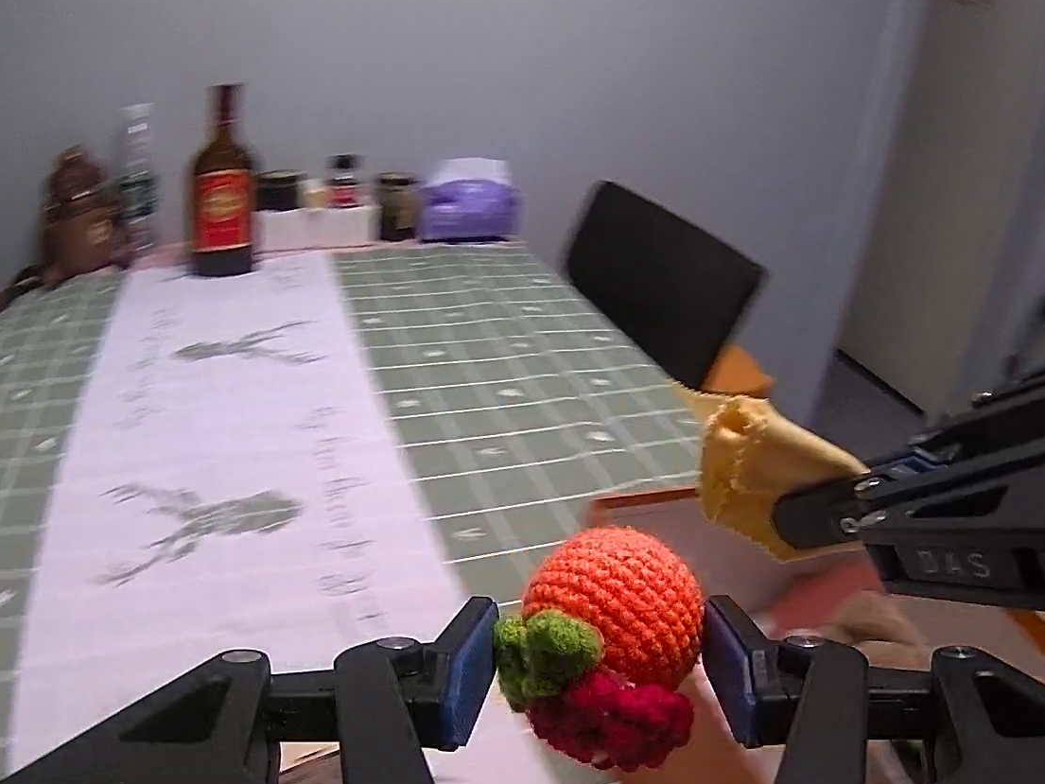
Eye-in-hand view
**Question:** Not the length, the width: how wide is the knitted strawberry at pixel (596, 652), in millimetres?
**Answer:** 40

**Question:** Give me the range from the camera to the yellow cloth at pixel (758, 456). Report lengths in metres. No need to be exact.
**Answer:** 0.21

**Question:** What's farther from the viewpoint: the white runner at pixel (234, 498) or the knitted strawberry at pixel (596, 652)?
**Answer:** white runner

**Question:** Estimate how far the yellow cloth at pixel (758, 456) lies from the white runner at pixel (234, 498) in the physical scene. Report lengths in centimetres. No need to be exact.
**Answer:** 41

